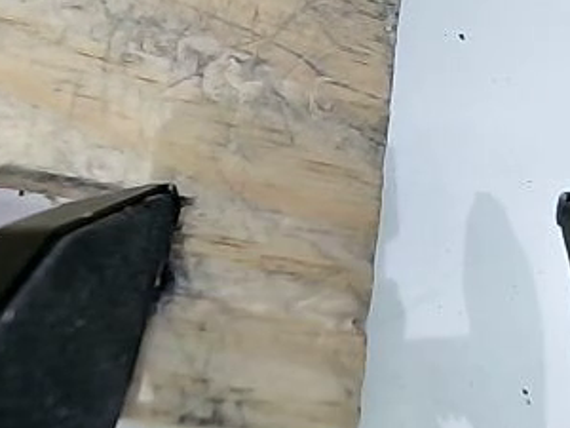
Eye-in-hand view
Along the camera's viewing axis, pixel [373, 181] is 10.1 centimetres out.
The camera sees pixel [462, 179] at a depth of 13.3 centimetres.
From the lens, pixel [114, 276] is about 8.3 centimetres away.
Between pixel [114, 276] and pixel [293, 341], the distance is 2.8 centimetres.
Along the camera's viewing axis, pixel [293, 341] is 9.3 centimetres out.
